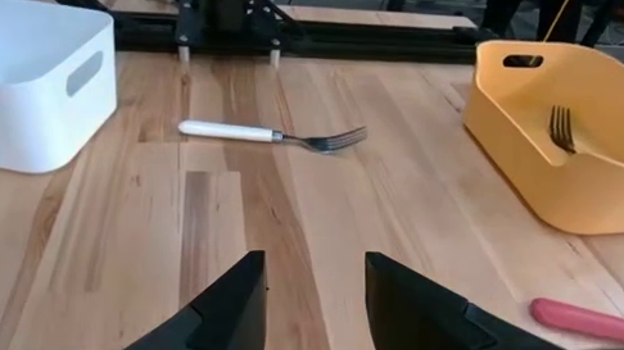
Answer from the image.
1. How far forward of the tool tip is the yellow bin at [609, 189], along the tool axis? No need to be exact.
Approximately 0.18 m.
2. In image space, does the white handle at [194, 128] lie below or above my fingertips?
Above.
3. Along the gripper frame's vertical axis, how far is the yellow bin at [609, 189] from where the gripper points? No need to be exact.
0.04 m down.
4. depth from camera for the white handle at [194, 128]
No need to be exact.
Approximately 0.38 m.
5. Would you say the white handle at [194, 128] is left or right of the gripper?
Left.
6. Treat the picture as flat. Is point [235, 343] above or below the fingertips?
Below.
